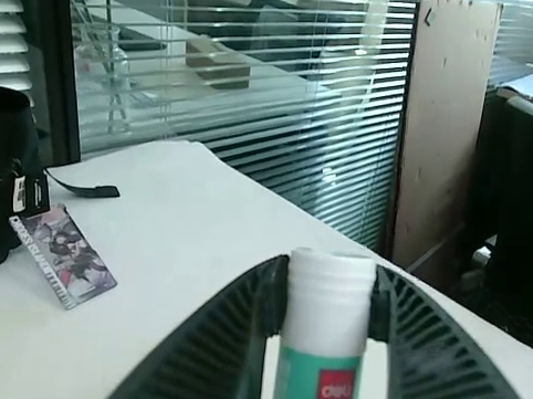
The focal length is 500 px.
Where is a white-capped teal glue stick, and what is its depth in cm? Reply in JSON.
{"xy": [325, 326], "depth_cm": 12.1}
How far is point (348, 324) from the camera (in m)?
0.12
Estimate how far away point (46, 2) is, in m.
0.58
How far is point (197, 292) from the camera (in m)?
0.44
